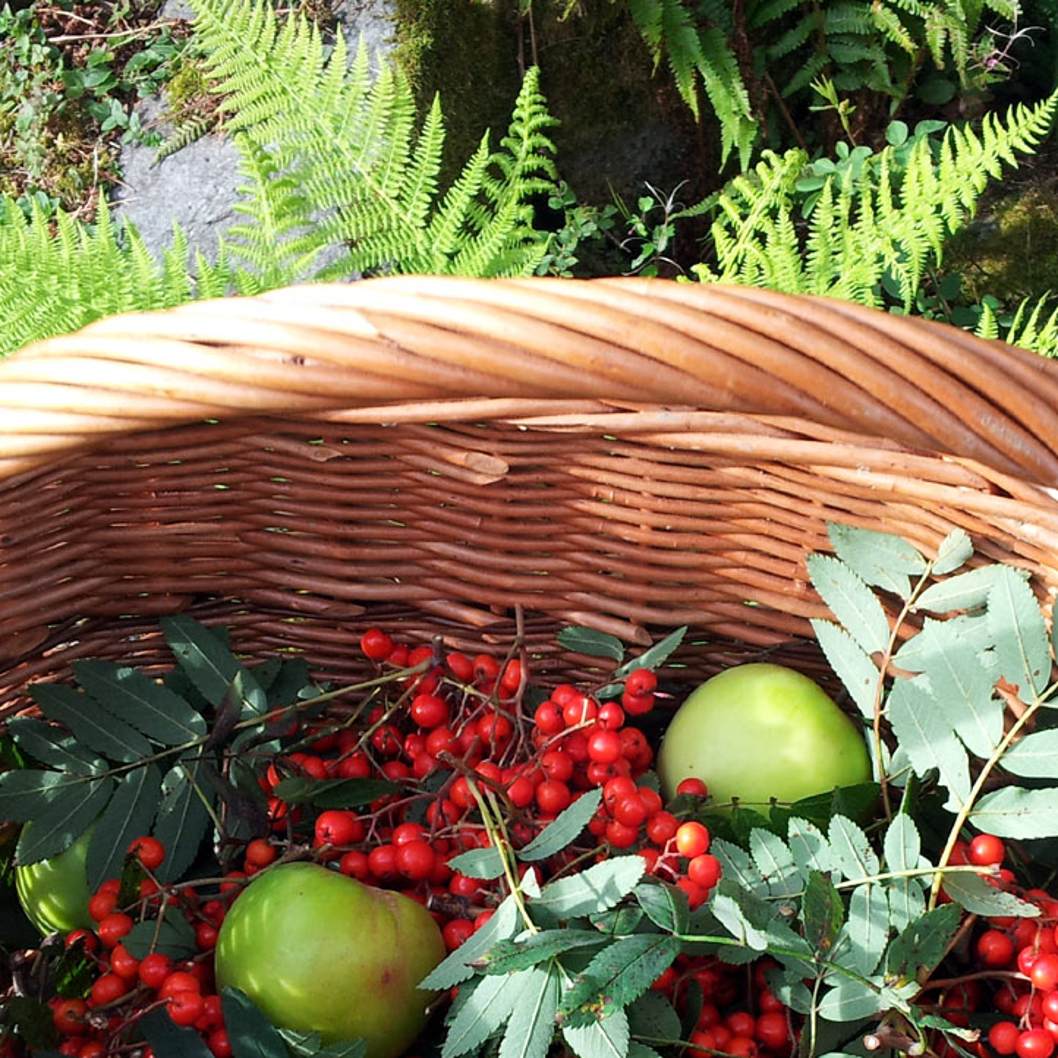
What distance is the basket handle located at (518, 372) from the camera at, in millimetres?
485
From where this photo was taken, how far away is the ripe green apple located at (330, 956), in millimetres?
603
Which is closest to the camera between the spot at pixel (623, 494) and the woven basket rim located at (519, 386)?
woven basket rim located at (519, 386)
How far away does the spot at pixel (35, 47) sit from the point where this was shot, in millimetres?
1240
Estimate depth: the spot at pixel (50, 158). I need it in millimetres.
1198
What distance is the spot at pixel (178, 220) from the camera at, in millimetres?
1104
